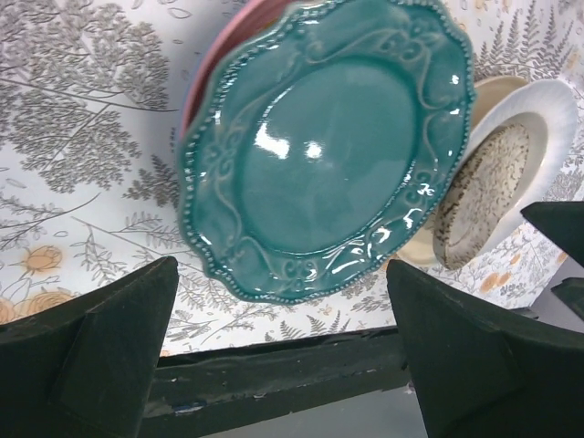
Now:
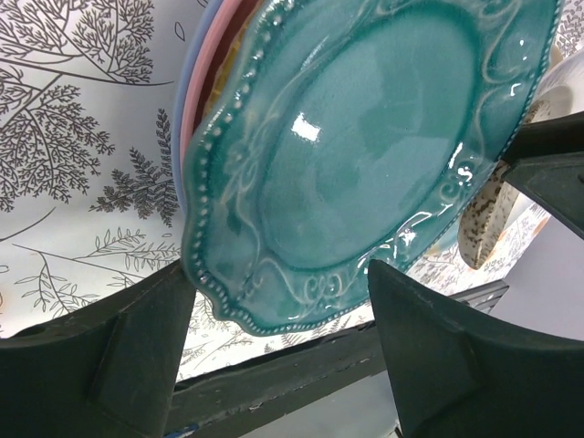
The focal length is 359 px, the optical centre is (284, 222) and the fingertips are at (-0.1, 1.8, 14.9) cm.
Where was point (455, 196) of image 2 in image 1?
[418, 202]
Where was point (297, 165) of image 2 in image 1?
[266, 167]
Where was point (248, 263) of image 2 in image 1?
[229, 236]
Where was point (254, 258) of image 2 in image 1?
[235, 233]
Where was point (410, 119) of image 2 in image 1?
[362, 137]
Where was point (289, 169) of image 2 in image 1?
[260, 169]
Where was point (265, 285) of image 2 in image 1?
[247, 257]
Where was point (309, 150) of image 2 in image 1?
[275, 156]
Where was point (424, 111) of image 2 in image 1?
[374, 131]
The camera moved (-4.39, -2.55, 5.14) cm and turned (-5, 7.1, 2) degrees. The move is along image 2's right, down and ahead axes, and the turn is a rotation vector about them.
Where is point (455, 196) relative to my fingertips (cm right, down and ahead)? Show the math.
In image 1: (418, 202)
Lens distortion: small
With the camera's turn undone = (418, 202) rotated by (5, -7.1, -2) degrees = (369, 168)
Disparity in x = 369 - 455 = -86 px
Pixels from centre = 369 - 284 = 85 px
Depth = (focal length * move right - pixels from centre * move ahead) / disparity = (359 * (-4.39) - 85 * 5.14) / (-86) = (-1576.01 - 436.9) / (-86) = -2012.91 / (-86) = 23.4 cm
Right of the camera = (x - centre x) * depth / focal length = (455 - 284) * 23.4 / 359 = 11.1 cm
Down from the camera = (y - centre y) * depth / focal length = (196 - 222) * 23.4 / 359 = -1.7 cm
Offset = (right, down, depth) - fingertips = (11.1, -1.7, 23.4) - (-0.1, 1.8, 14.9) = (11.2, -3.5, 8.5) cm
Would the fingertips close on that exact spot? no
